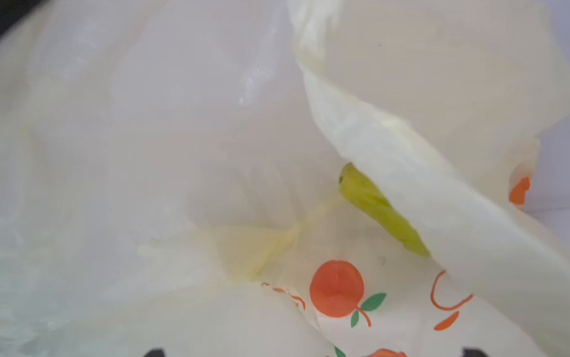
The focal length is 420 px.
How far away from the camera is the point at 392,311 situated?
27.4 cm

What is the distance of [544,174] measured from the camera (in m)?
0.278

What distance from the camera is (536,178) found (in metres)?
0.280

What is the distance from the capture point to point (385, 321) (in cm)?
27.2
